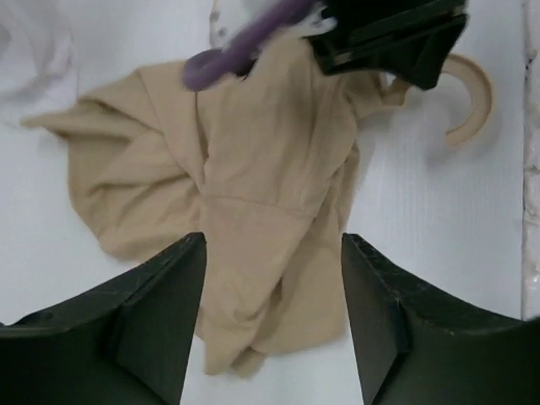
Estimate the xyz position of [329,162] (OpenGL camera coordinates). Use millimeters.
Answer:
(51, 34, -345)

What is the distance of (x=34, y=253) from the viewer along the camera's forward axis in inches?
19.26

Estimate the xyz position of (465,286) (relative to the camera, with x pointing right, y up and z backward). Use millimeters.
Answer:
(158, -67, -321)

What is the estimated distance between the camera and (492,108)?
0.302m

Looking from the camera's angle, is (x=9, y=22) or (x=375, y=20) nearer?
(x=375, y=20)

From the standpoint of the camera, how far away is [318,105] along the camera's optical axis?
0.352 m

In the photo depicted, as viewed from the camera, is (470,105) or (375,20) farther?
(470,105)

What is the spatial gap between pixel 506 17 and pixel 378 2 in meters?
0.183

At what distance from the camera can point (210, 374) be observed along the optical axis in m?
0.380

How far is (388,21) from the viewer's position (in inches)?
9.07

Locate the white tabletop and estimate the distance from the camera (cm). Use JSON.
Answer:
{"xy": [450, 235], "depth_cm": 33.0}

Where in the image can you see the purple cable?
(274, 16)

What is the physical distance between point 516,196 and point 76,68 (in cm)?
49.9

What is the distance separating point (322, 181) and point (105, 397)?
0.287 meters

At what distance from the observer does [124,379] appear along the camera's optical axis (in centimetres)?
8.0

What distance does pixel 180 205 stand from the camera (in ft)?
1.333

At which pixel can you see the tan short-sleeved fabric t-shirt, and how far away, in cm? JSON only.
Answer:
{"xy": [233, 172], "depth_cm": 38.6}

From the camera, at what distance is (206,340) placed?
36.9 centimetres

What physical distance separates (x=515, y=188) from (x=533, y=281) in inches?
2.92

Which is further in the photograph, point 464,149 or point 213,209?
point 213,209
